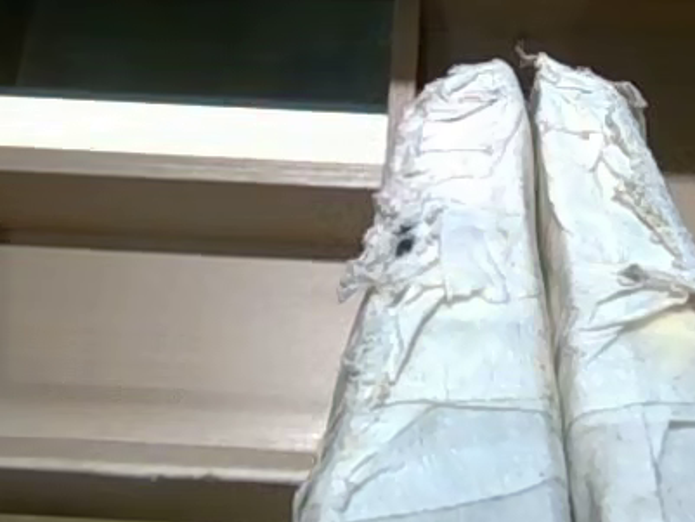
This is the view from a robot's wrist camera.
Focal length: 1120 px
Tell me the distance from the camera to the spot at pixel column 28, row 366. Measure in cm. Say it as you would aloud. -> Seventy-five centimetres
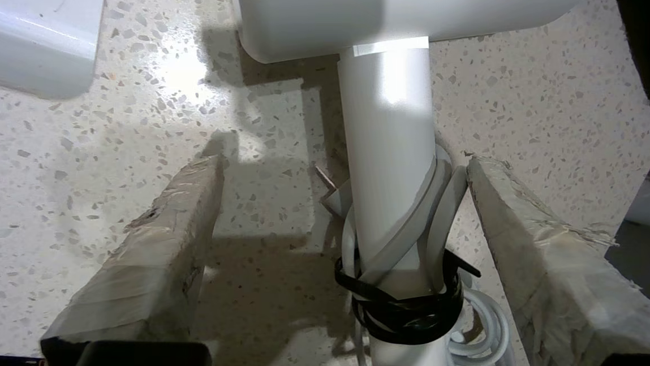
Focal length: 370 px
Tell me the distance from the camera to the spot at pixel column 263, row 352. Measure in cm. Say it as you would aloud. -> Twenty-one centimetres
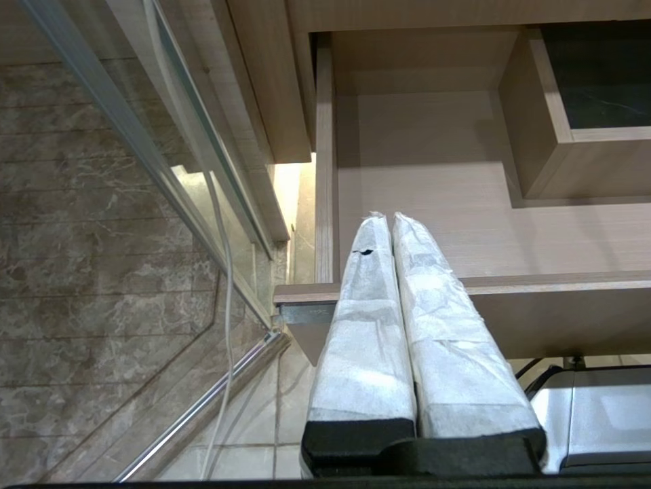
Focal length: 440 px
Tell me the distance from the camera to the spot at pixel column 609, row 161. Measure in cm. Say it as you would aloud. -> Forty-eight centimetres
